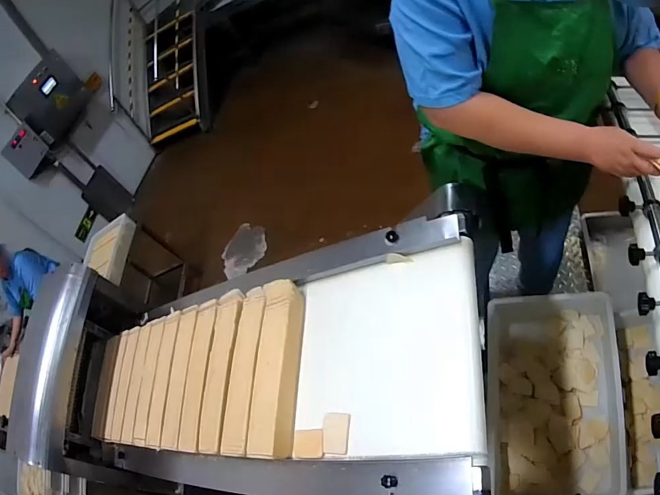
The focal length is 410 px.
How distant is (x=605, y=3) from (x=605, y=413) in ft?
3.737

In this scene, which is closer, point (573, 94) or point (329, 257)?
point (573, 94)

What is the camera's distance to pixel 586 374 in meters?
1.071

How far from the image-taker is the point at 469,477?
524 millimetres

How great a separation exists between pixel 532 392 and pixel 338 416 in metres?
0.750

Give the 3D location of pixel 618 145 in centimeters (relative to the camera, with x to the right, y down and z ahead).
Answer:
(41.7, -17.3, 49.4)

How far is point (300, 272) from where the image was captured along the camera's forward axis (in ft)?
3.140

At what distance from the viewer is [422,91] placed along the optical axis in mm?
588

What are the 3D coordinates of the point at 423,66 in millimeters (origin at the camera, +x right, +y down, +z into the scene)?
(124, -278, 572)

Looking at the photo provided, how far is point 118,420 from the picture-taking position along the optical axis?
111.0 cm

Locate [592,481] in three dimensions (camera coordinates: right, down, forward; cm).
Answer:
(75.4, 70.2, 88.9)

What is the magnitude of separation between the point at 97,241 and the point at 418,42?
2435 millimetres

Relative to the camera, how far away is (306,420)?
0.753 metres

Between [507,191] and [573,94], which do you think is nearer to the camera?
[573,94]

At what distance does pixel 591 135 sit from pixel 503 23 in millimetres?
223

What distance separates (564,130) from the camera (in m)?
0.544

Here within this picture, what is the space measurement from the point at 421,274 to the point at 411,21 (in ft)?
1.517

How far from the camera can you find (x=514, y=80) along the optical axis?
0.568 metres

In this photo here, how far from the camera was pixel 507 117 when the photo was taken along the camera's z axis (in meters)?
0.561

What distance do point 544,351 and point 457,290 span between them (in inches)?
25.61
